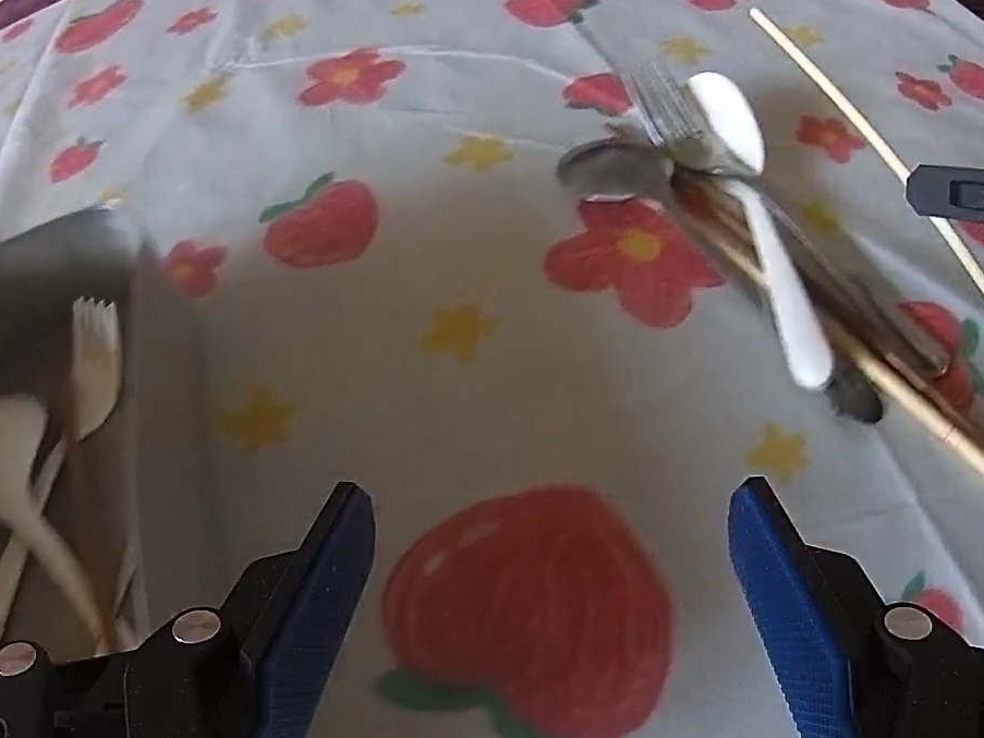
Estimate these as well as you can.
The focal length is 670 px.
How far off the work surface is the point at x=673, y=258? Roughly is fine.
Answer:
About 0.00 metres.
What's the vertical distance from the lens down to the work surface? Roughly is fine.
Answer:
About 0.19 metres.
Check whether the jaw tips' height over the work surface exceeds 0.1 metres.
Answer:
No.
